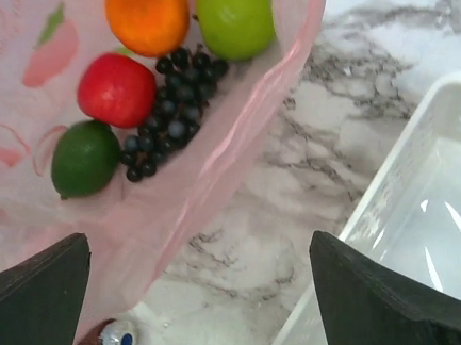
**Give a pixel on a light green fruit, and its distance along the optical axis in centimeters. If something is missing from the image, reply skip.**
(235, 15), 36.5 cm

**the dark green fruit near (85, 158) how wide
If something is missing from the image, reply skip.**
6.8 cm

